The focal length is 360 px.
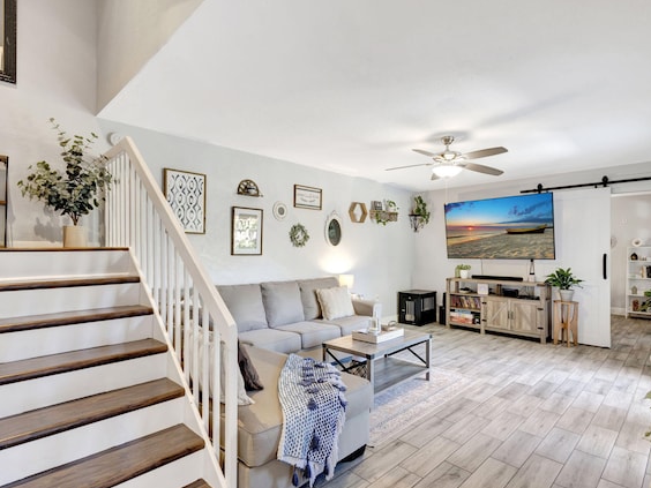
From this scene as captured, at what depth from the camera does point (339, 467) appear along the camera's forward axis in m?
2.33

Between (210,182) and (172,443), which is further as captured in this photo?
(210,182)

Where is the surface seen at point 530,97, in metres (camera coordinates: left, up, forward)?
(-1.56, 1.12, 2.72)

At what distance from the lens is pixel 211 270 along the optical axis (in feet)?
13.7

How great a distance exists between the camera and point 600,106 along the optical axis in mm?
2883

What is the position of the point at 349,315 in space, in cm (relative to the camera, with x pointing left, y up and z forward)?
(-32, -96, 486)

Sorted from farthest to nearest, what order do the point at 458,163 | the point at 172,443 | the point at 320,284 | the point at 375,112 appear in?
the point at 320,284, the point at 458,163, the point at 375,112, the point at 172,443

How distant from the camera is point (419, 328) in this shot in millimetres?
6350

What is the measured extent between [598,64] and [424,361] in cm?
306

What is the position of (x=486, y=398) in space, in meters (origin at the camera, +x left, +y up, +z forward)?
(-1.52, -1.46, 3.37)

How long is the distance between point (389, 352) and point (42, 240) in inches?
125

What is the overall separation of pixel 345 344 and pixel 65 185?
2.69 metres

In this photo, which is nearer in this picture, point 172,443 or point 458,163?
point 172,443

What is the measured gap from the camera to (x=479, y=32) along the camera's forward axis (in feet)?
6.37

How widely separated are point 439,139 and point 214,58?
2426mm

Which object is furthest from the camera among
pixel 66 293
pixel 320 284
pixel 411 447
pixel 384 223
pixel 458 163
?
pixel 384 223

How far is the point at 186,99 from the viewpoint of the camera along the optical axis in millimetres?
2900

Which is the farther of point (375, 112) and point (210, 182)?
point (210, 182)

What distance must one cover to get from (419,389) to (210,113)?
10.7ft

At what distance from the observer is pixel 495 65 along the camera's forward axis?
89.3 inches

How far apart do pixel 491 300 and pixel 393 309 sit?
67.3 inches

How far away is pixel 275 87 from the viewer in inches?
104

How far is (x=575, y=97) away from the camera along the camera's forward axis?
2.70m
